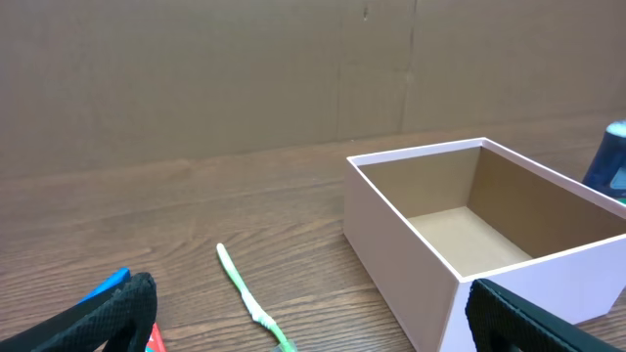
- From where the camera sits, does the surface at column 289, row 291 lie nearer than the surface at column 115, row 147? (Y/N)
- Y
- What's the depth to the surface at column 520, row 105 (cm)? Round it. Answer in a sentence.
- I'd estimate 73 centimetres.
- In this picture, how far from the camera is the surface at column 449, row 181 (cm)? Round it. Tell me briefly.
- 41 centimetres.
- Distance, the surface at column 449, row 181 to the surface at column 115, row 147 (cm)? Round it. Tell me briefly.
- Around 54 centimetres, point to point.
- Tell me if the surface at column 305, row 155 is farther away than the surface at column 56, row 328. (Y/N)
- Y
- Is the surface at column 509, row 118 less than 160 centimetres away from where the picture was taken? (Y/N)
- Y
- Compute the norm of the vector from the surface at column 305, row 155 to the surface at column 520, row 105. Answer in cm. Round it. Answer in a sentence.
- My estimate is 53 centimetres.
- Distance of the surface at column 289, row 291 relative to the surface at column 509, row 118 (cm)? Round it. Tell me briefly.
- Roughly 70 centimetres in a straight line.
